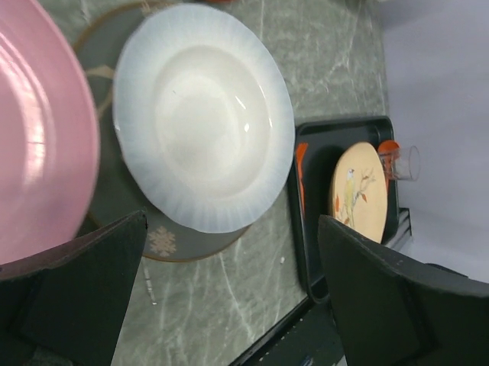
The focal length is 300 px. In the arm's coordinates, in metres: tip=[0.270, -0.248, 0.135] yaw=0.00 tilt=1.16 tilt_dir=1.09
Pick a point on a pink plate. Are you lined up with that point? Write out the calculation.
Pink plate: at (38, 137)
Spot straight below the gripper: (123, 214)
Gap right in the image: about -0.066 m
Gap up in the image: about 0.045 m
Image right, in the arm's axes = (cos(yaw), sin(yaw)) = (cos(0.00), sin(0.00)) = (1.000, 0.000)
Image up, in the arm's axes = (-sin(yaw), cos(yaw)) = (0.000, 1.000)
Move = gap right * image right + gap up * image up = -0.066 * (1.000, 0.000) + 0.045 * (0.000, 1.000) = (-0.066, 0.045) m
Target = tip + move = (0.270, -0.248) + (-0.066, 0.045) = (0.204, -0.203) m
Distance to move = sqrt((-0.066)^2 + 0.045^2) = 0.080 m
Lined up (within 0.02 m)? 0.080 >= 0.02, so no
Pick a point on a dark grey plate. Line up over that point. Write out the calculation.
Dark grey plate: at (164, 242)
Spot straight below the gripper: (123, 214)
Gap right in the image: about 0.027 m
Gap up in the image: about -0.023 m
Image right, in the arm's axes = (cos(yaw), sin(yaw)) = (cos(0.00), sin(0.00)) = (1.000, 0.000)
Image up, in the arm's axes = (-sin(yaw), cos(yaw)) = (0.000, 1.000)
Move = gap right * image right + gap up * image up = 0.027 * (1.000, 0.000) + (-0.023) * (0.000, 1.000) = (0.027, -0.023) m
Target = tip + move = (0.270, -0.248) + (0.027, -0.023) = (0.297, -0.271) m
Distance to move = sqrt(0.027^2 + (-0.023)^2) = 0.035 m
Lined up before the move (within 0.02 m)? 0.035 >= 0.02, so no
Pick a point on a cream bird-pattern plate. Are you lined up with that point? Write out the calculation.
Cream bird-pattern plate: at (359, 191)
Spot straight below the gripper: (123, 214)
Gap right in the image: about 0.401 m
Gap up in the image: about 0.035 m
Image right, in the arm's axes = (cos(yaw), sin(yaw)) = (cos(0.00), sin(0.00)) = (1.000, 0.000)
Image up, in the arm's axes = (-sin(yaw), cos(yaw)) = (0.000, 1.000)
Move = gap right * image right + gap up * image up = 0.401 * (1.000, 0.000) + 0.035 * (0.000, 1.000) = (0.401, 0.035) m
Target = tip + move = (0.270, -0.248) + (0.401, 0.035) = (0.671, -0.213) m
Distance to move = sqrt(0.401^2 + 0.035^2) = 0.403 m
Lined up (within 0.02 m)? 0.403 >= 0.02, so no
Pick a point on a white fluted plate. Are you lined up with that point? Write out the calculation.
White fluted plate: at (202, 115)
Spot straight below the gripper: (123, 214)
Gap right in the image: about 0.059 m
Gap up in the image: about 0.088 m
Image right, in the arm's axes = (cos(yaw), sin(yaw)) = (cos(0.00), sin(0.00)) = (1.000, 0.000)
Image up, in the arm's axes = (-sin(yaw), cos(yaw)) = (0.000, 1.000)
Move = gap right * image right + gap up * image up = 0.059 * (1.000, 0.000) + 0.088 * (0.000, 1.000) = (0.059, 0.088) m
Target = tip + move = (0.270, -0.248) + (0.059, 0.088) = (0.329, -0.160) m
Distance to move = sqrt(0.059^2 + 0.088^2) = 0.106 m
Lined up (within 0.02 m)? 0.106 >= 0.02, so no
